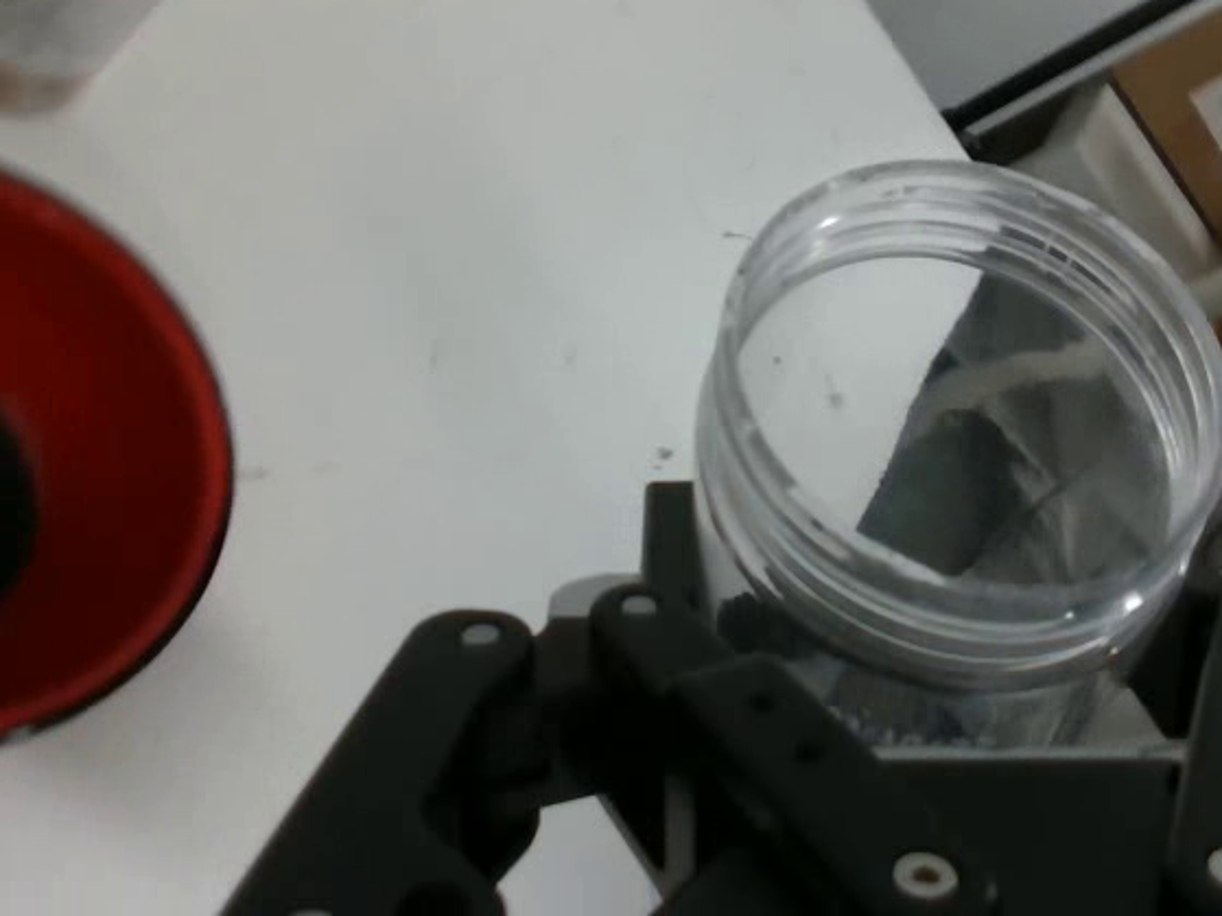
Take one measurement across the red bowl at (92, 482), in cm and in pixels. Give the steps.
True size ≈ 12.5 cm
Edge pixels: (108, 235), (108, 694)
Apparent size = 694 − 235 = 459 px
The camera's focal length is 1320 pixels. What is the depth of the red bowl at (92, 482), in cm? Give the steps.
Distance from the camera = focal length × true size ÷ apparent size = 1320 × 12.5 ÷ 459 = 35.9 cm
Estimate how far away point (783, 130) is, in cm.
72.7
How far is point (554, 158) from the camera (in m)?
0.590
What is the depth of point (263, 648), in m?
0.422
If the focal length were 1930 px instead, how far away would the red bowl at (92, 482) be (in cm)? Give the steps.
Distance from the camera = focal length × true size ÷ apparent size = 1930 × 12.5 ÷ 459 = 52.6 cm
